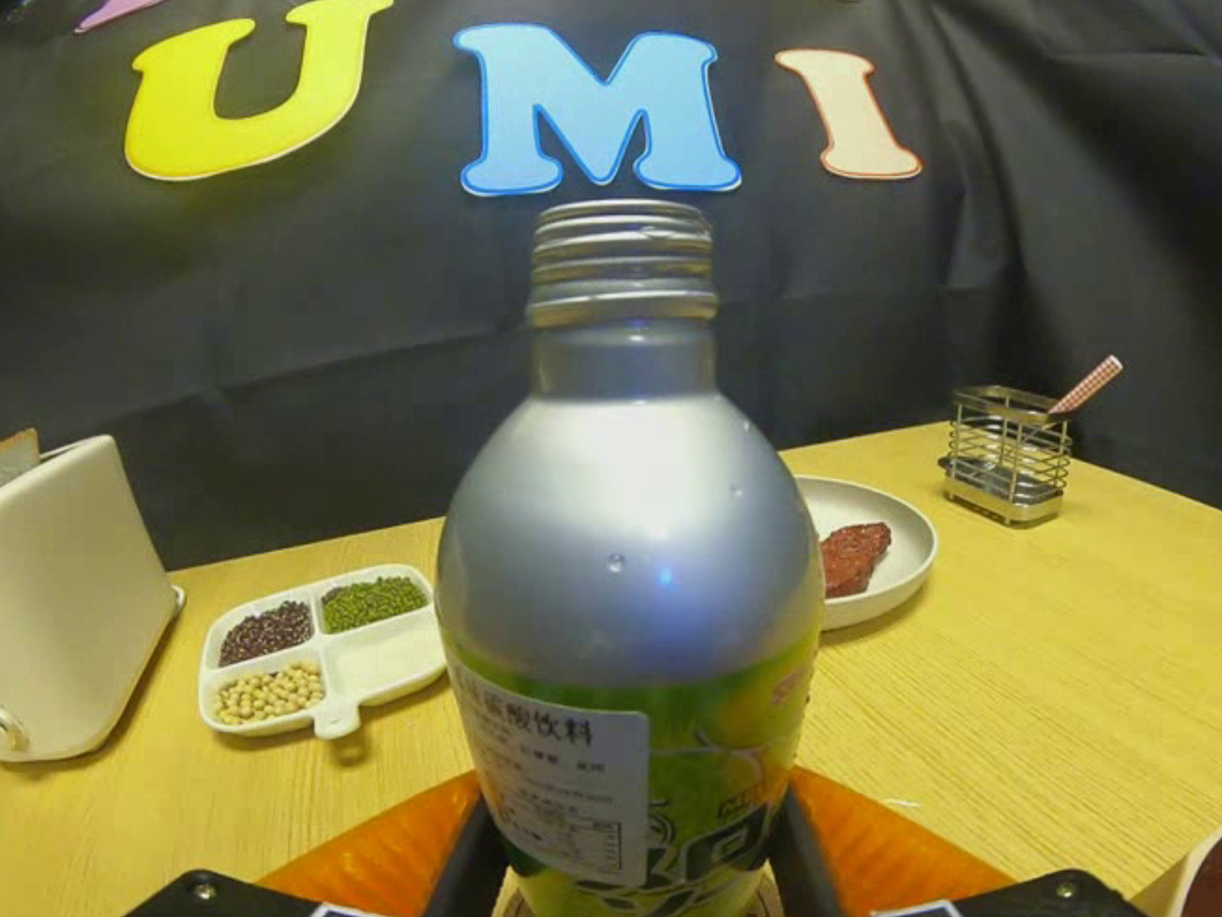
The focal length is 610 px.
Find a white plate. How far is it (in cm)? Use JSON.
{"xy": [843, 502], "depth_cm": 43.8}
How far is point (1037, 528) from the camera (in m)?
0.408
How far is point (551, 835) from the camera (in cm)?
9.4
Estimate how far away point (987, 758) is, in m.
0.205
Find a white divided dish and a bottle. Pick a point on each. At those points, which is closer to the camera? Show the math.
White divided dish: pixel (377, 661), depth ≈ 29.4 cm
Bottle: pixel (627, 539), depth ≈ 7.6 cm
Compare the depths: 7.6 < 29.4
Closer to the camera: bottle
